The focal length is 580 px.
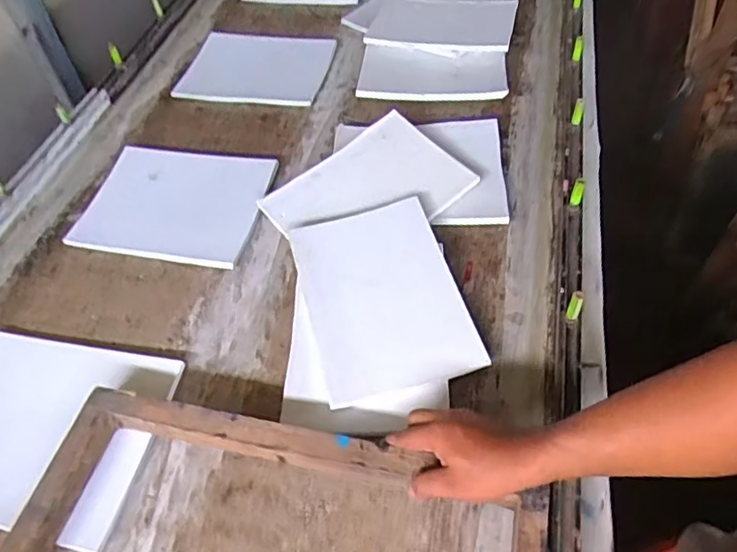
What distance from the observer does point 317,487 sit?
24.45 inches

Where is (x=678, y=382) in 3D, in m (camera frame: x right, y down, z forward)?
(0.238, 0.082, 0.448)

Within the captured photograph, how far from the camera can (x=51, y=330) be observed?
0.75 m

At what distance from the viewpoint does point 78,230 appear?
0.83m

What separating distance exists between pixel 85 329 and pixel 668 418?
2.208 ft

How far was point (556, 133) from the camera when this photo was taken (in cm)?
88.0

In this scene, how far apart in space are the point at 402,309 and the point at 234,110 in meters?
0.52

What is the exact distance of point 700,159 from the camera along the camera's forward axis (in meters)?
1.39

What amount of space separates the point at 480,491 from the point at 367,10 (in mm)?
955

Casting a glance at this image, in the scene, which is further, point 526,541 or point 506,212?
point 506,212

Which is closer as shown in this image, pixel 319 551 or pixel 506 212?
pixel 319 551

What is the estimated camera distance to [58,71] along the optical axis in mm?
1261

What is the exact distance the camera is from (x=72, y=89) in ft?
4.25

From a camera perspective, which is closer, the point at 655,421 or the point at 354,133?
the point at 655,421

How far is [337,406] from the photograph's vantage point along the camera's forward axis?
66.1 centimetres

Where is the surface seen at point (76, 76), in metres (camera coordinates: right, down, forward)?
(-0.648, -0.444, 1.295)

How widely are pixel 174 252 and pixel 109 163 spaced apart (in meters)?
0.26

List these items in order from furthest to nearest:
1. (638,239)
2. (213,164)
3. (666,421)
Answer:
(638,239) → (213,164) → (666,421)

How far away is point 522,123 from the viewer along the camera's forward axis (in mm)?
931

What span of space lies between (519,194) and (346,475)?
46.5 centimetres

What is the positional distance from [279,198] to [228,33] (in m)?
0.51

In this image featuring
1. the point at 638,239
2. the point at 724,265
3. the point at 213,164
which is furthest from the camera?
the point at 638,239

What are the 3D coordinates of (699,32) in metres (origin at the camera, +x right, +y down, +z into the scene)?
(0.756, -0.556, 1.332)
